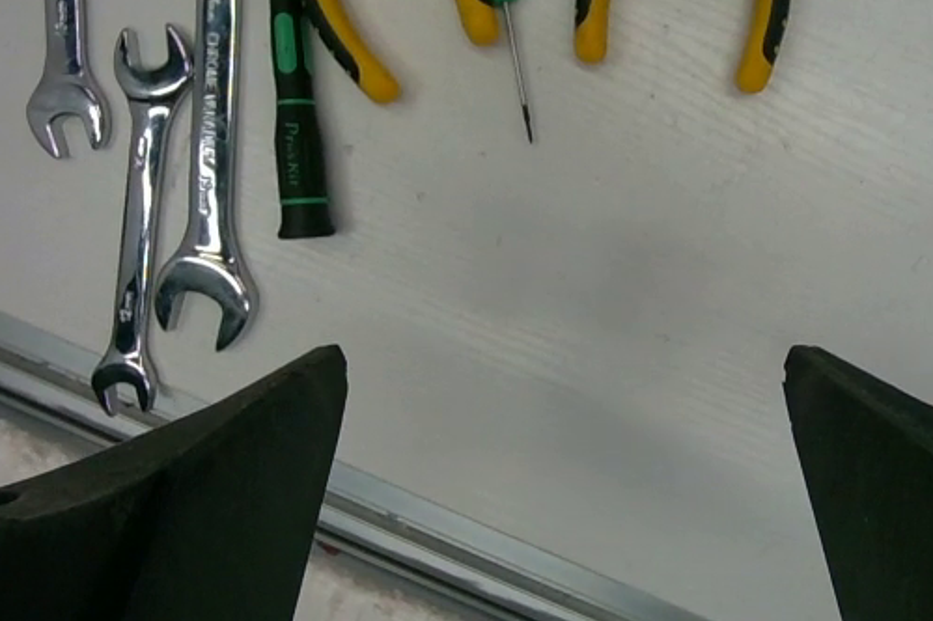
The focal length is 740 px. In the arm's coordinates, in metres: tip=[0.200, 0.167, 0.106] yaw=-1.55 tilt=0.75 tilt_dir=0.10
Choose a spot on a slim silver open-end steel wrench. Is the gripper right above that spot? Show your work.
Slim silver open-end steel wrench: pixel (157, 90)
Spot straight below the gripper: (588, 283)
Error right in the image ≈ -0.157 m
Error up in the image ≈ 0.072 m
Image right, in the arm's axes = (cos(yaw), sin(yaw)) = (cos(-1.55), sin(-1.55)) = (0.021, -1.000)
Image up, in the arm's axes = (-sin(yaw), cos(yaw)) = (1.000, 0.021)
Move = error right * image right + error up * image up = -0.157 * (0.021, -1.000) + 0.072 * (1.000, 0.021) = (0.069, 0.159) m
Target = tip + move = (0.200, 0.167) + (0.069, 0.159) = (0.269, 0.326) m
Distance to move = sqrt(0.069^2 + 0.159^2) = 0.173 m
Lined up (within 0.02 m)? 0.173 >= 0.02, so no
